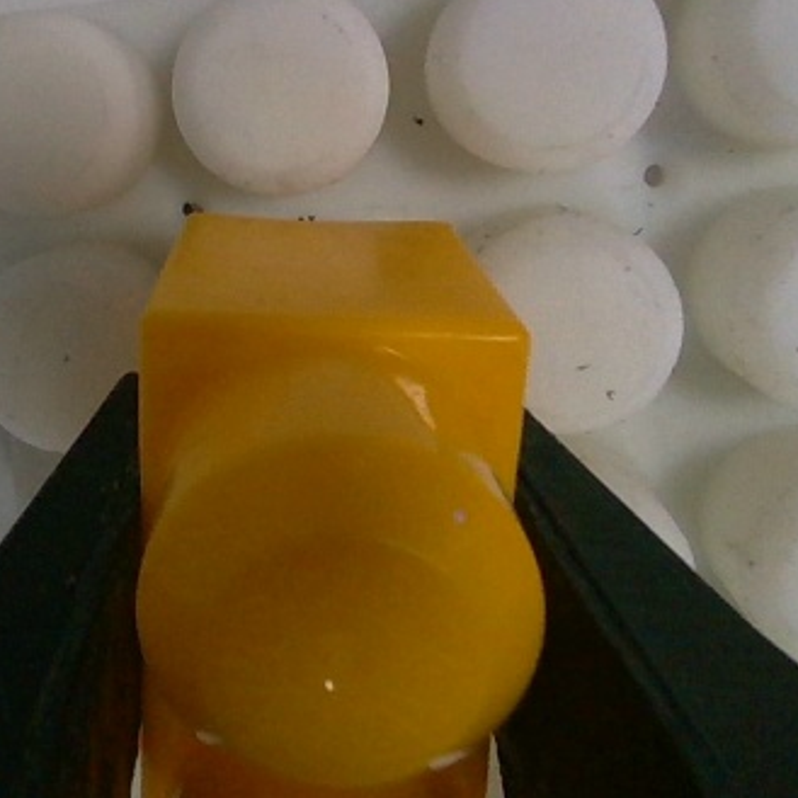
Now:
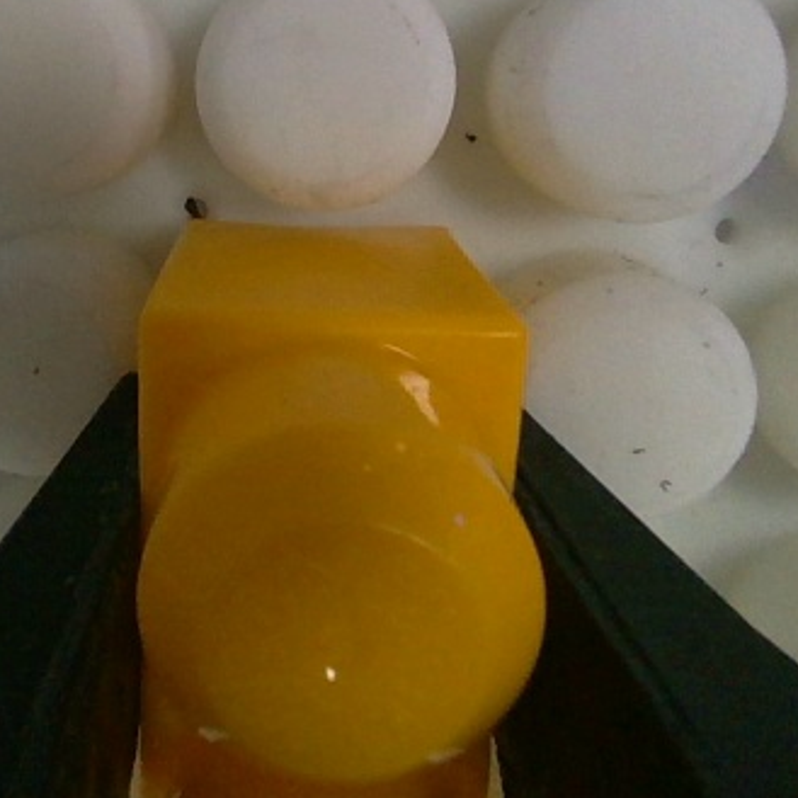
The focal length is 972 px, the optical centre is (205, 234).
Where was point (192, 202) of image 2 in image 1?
[189, 206]
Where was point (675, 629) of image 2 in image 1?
on the gripper
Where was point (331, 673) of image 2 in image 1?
moved
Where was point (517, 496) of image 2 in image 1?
on the gripper
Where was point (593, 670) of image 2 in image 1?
on the gripper
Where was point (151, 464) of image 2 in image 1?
on the gripper
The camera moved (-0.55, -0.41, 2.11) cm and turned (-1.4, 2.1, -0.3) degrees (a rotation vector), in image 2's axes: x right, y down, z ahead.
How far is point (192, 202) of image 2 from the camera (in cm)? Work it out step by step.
In image 1: (189, 206)
Lens distortion: small
Corrected for the turn = (189, 206) rotated by (1.4, -2.1, 0.3) degrees = (154, 182)
Shift in x = 154 - 192 = -38 px
Pixels from centre = 154 - 205 = -51 px
Depth = (focal length × move right - pixels from centre × move ahead) / shift = (972 × (-0.55) - (-51) × 2.11) / (-38) = (-534.6 - (-107.61)) / (-38) = -426.99 / (-38) = 11.2 cm
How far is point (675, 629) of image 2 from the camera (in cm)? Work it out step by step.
In image 1: it moves with the camera, so can't triangulate
Estimated depth ≈ 6.6 cm
